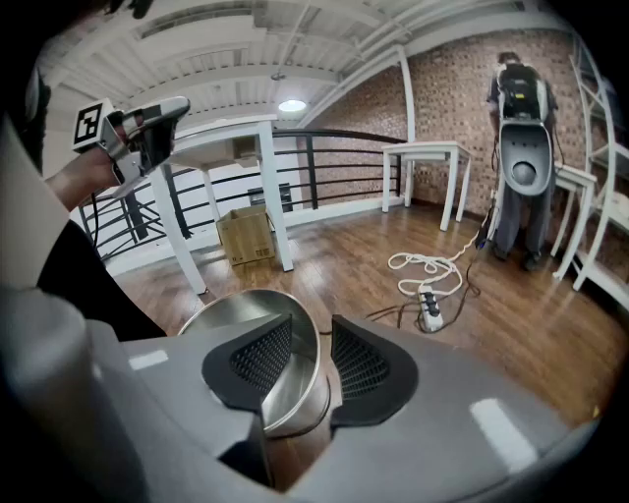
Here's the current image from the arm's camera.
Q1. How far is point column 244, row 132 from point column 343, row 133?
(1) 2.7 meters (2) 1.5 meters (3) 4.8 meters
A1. 2

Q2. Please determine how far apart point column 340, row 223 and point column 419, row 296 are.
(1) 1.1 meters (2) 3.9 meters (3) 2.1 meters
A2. 1

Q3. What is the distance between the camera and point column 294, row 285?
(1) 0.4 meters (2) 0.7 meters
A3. 2

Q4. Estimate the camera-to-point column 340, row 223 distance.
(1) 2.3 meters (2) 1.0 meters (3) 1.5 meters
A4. 3

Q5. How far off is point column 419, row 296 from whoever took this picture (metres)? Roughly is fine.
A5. 0.5 meters

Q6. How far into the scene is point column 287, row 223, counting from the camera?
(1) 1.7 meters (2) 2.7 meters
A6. 1

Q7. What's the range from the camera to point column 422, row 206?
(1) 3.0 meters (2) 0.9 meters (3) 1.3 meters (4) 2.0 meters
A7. 4

